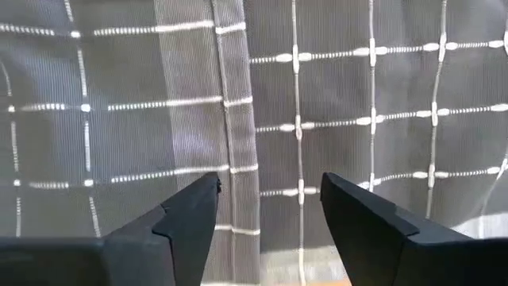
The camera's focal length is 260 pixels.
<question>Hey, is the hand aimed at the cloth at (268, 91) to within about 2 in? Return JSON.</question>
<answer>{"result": true}</answer>
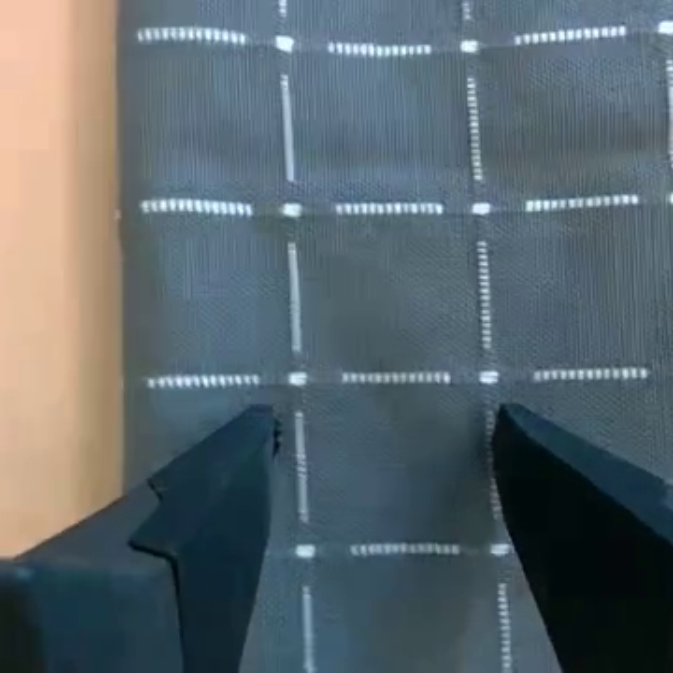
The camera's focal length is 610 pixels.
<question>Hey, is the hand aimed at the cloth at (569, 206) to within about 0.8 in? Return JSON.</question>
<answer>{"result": false}</answer>
